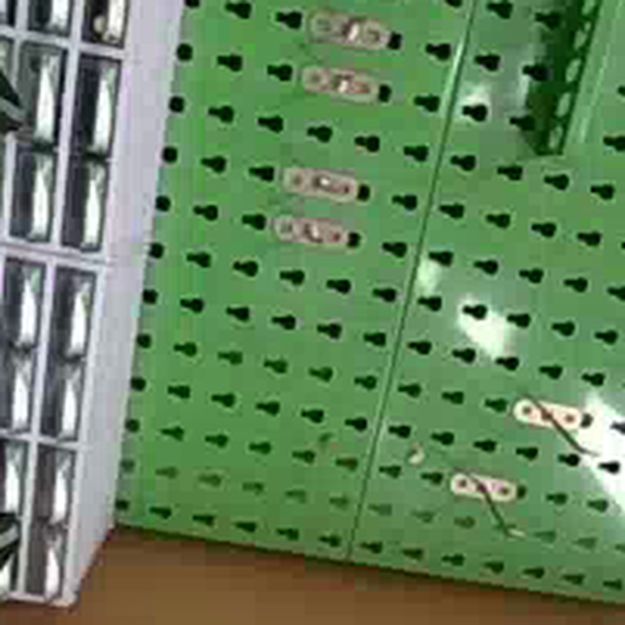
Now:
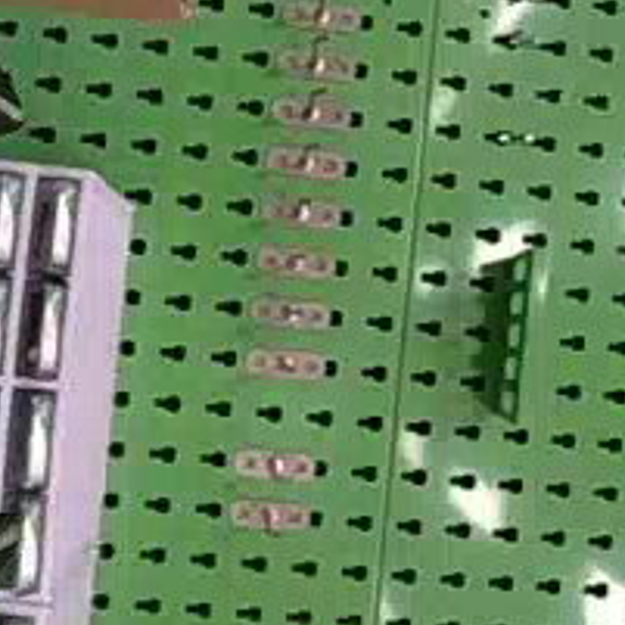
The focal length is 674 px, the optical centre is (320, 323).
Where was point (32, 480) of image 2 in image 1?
[97, 144]
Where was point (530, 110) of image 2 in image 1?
out of view
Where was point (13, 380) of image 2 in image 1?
[80, 45]
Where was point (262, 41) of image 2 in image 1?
out of view
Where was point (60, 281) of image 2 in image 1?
out of view
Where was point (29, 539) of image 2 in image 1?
[93, 202]
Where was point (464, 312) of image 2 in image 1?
[525, 50]
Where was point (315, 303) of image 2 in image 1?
[376, 22]
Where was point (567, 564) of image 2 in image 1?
[583, 309]
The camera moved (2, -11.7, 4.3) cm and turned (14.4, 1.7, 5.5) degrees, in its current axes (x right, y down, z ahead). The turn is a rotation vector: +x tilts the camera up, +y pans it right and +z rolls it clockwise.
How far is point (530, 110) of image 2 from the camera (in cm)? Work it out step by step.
In image 1: out of view, so can't triangulate
Depth ≈ 75.9 cm
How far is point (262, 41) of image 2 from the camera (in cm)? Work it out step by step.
In image 1: out of view, so can't triangulate
Depth ≈ 74.6 cm
